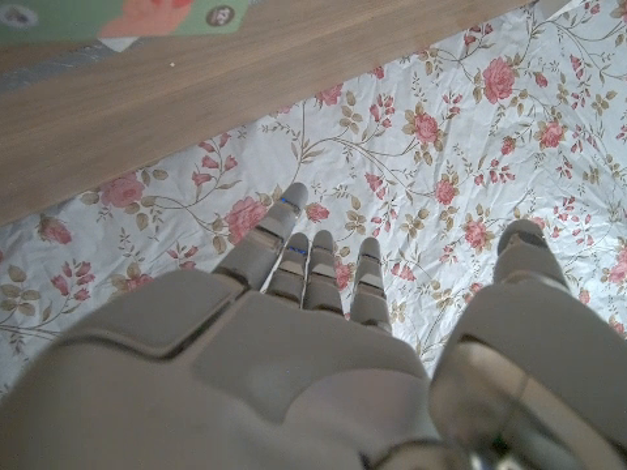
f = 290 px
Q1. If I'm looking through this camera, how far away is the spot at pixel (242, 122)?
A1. 506 mm

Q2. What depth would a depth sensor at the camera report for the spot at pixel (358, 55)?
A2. 460 mm

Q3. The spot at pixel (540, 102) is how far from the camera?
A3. 593 mm

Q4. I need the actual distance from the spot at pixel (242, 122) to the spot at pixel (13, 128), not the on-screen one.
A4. 265 mm

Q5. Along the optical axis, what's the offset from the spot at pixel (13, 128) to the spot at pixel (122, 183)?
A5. 214 mm

